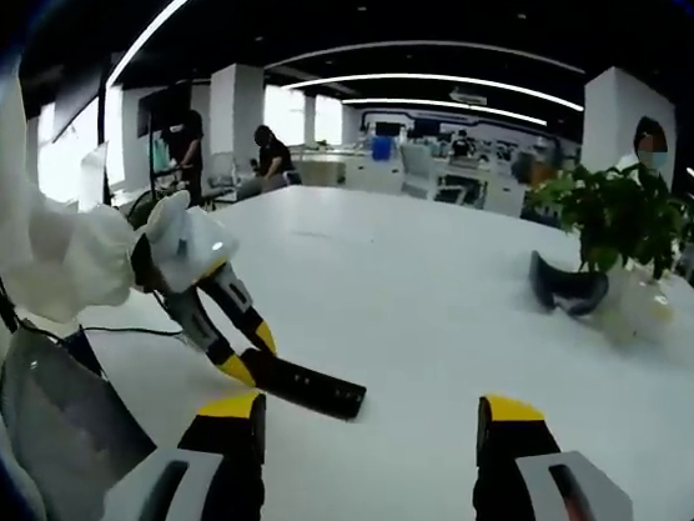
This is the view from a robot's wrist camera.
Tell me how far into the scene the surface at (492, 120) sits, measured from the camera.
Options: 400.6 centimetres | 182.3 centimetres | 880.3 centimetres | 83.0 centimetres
400.6 centimetres
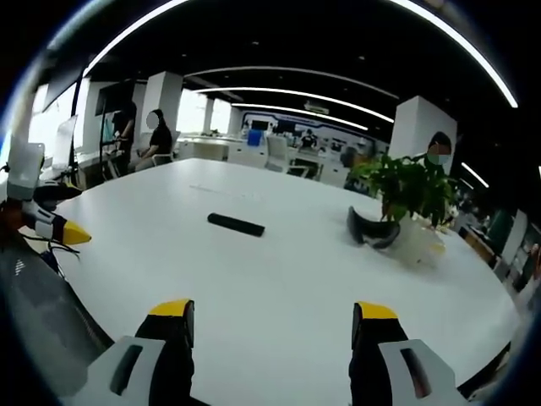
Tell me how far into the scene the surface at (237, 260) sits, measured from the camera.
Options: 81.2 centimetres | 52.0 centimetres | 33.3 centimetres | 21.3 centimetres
33.3 centimetres
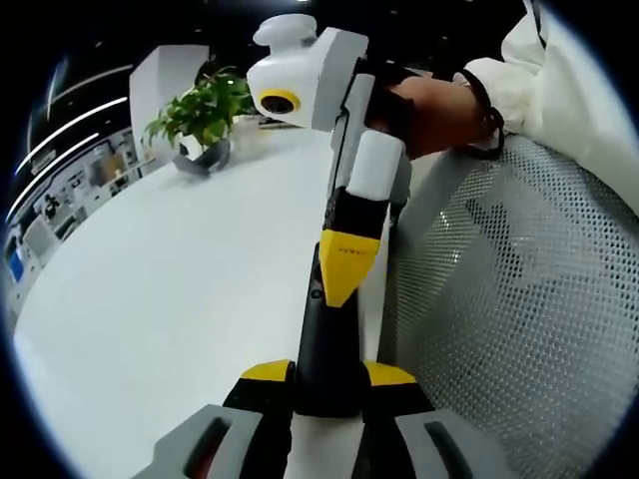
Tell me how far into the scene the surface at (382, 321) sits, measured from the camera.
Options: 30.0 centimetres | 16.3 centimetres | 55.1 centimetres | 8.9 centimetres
16.3 centimetres
